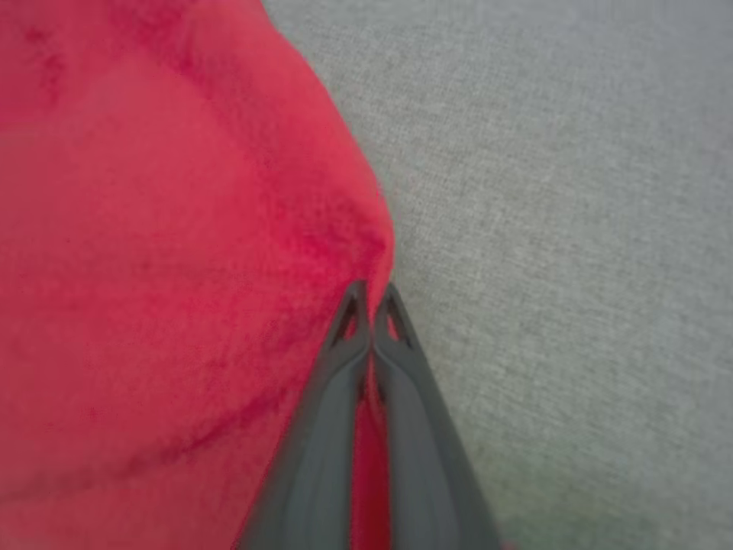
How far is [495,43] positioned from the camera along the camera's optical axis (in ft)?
0.508

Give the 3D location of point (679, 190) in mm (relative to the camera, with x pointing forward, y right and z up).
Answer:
(128, 112, 30)

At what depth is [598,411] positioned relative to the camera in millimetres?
105

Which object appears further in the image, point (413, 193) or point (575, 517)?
point (413, 193)

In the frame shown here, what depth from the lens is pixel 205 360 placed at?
0.109 m

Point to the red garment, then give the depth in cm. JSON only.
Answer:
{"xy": [117, 267], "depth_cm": 11.6}

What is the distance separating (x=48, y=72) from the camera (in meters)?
0.138

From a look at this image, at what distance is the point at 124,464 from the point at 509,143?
0.519ft

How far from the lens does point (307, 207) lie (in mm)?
122

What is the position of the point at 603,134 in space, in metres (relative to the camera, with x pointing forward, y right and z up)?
(0.136, 0.089, 0.053)

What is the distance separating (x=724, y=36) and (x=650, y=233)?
129mm

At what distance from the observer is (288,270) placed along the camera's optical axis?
117mm

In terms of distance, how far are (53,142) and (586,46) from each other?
213 millimetres

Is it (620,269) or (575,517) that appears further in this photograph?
(620,269)

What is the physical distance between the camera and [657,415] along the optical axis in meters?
0.105

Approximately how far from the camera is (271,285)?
0.380 feet

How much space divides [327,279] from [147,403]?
0.201 feet

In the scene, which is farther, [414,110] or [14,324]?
[414,110]
